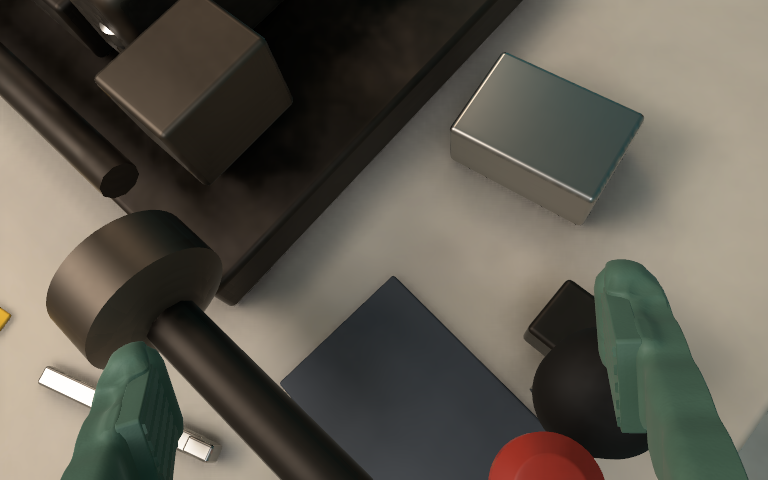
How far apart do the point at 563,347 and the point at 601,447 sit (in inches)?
1.33

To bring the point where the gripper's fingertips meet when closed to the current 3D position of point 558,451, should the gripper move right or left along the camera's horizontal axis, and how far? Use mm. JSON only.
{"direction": "right", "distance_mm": 49}

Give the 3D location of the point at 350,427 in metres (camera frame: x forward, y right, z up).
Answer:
(0.456, -0.026, -0.147)

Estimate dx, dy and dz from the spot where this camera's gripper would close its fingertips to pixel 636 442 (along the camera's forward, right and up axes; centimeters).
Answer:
(1.4, 8.2, -3.3)

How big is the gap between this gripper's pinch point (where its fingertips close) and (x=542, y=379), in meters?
0.064

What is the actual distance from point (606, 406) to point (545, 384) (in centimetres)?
2.1

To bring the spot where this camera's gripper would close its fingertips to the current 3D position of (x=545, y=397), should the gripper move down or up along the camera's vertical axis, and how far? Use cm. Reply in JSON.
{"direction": "down", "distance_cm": 2.1}

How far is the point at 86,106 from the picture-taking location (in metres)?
0.534

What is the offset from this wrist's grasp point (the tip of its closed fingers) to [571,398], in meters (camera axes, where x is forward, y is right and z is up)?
(0.016, 0.062, -0.019)

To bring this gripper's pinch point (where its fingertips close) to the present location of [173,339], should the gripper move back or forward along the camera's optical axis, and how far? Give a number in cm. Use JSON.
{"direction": "forward", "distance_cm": 17.3}

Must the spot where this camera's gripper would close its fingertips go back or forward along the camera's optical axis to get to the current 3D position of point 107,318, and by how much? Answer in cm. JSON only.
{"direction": "forward", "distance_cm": 15.7}

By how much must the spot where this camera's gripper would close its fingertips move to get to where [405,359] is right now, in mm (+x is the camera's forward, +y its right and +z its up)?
(294, 18, -64)

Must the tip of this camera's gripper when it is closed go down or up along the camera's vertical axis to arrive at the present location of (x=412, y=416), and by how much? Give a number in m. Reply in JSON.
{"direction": "down", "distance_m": 0.105}

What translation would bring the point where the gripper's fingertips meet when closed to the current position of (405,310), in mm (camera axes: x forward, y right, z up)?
(307, 19, -26)

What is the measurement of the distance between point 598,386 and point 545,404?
2.0 centimetres

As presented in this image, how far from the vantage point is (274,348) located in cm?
48.9

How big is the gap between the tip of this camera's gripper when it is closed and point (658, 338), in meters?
0.077

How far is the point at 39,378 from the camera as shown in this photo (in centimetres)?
49.4

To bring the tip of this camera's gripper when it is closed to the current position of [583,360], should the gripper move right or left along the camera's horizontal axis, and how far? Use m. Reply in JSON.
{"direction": "right", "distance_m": 0.067}

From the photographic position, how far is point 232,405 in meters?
0.330
